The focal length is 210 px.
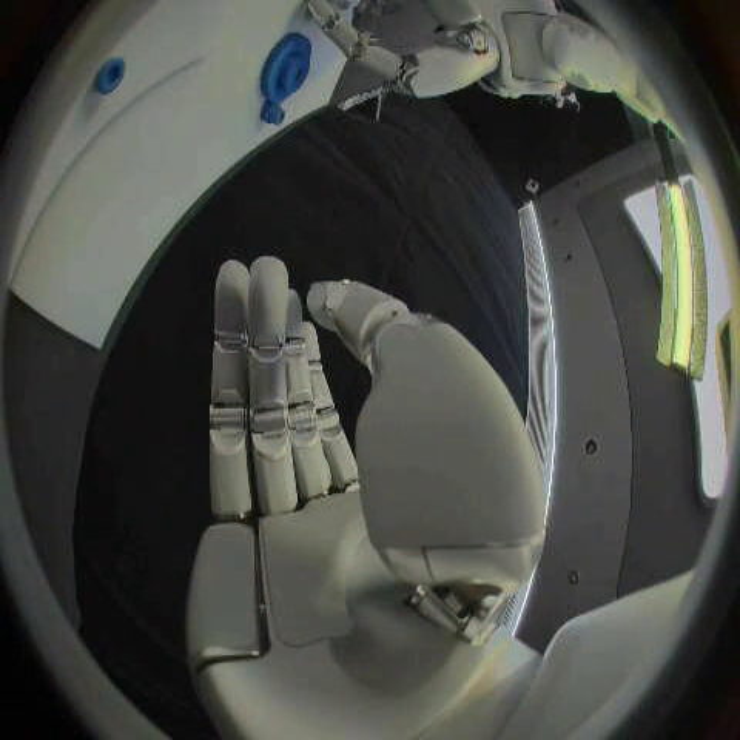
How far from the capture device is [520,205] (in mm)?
1949
